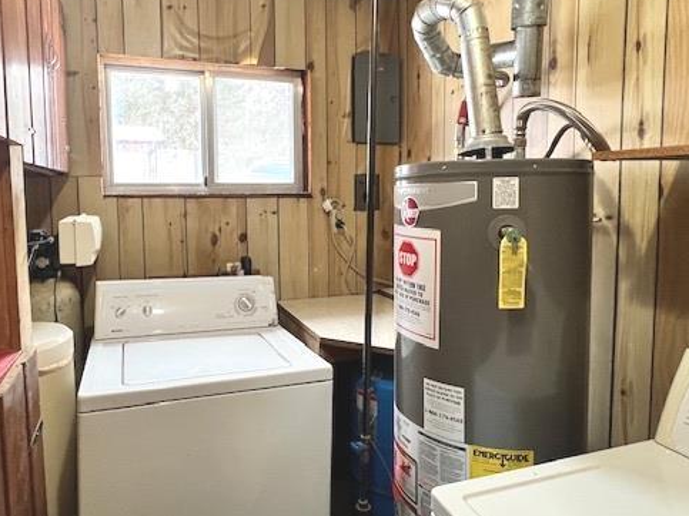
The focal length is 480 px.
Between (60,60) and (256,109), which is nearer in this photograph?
(60,60)

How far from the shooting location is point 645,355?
1278mm

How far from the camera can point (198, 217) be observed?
224 cm

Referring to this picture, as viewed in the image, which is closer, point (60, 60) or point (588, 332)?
point (588, 332)

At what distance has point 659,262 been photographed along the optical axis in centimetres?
122

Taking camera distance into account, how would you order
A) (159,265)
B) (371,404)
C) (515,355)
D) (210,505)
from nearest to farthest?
1. (515,355)
2. (210,505)
3. (371,404)
4. (159,265)

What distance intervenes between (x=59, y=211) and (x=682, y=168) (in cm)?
220

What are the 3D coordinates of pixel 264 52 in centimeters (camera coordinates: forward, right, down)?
(228, -40, -102)

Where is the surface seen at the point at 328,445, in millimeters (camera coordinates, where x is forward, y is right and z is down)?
(1556, -54, 591)

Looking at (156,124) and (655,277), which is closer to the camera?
(655,277)

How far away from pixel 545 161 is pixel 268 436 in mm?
1080

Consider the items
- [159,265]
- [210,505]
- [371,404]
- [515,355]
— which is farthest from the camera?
[159,265]

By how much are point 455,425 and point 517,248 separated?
428 millimetres

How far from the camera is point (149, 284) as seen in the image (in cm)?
193

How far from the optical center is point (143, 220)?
215 cm

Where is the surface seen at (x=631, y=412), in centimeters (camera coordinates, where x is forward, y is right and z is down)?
(132, 74, 40)

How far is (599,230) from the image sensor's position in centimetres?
136

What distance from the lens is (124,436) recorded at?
1300 millimetres

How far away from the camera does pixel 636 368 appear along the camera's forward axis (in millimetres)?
1302

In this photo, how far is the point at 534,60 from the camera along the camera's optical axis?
141cm

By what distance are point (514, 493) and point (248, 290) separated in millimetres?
1420

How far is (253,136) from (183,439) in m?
1.52

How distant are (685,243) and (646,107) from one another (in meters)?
0.35
